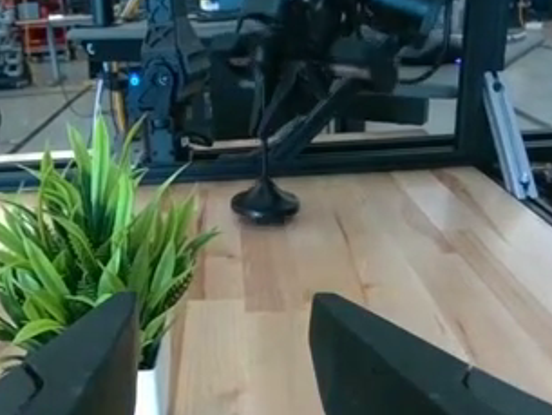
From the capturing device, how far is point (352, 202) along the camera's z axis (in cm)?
64.3

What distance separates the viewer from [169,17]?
0.633 metres

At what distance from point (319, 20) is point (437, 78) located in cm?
39.5

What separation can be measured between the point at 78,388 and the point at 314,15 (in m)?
0.501

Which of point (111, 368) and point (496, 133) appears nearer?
point (111, 368)

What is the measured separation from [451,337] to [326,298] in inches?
12.99

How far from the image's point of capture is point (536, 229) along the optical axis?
57.1 centimetres

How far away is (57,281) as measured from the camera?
0.225 m

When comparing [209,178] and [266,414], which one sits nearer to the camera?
[266,414]

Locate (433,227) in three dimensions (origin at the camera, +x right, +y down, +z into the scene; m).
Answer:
(0.142, 0.019, 0.579)

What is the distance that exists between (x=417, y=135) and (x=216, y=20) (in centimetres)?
49.1

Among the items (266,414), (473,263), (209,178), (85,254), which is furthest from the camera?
(209,178)

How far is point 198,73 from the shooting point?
2.173 feet

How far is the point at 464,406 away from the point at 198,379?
0.317 meters

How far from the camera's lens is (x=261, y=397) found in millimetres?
351

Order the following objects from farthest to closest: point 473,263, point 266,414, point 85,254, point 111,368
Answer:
point 473,263
point 266,414
point 85,254
point 111,368

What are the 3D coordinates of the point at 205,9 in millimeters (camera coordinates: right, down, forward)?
(-149, -407, 1207)

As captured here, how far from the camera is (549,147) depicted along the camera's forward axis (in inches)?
28.75

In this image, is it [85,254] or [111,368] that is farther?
[85,254]

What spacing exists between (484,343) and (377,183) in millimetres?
311

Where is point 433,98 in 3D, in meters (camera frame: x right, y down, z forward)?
(0.211, -0.149, 0.857)

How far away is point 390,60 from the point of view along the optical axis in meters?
0.536

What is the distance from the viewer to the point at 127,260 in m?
0.249
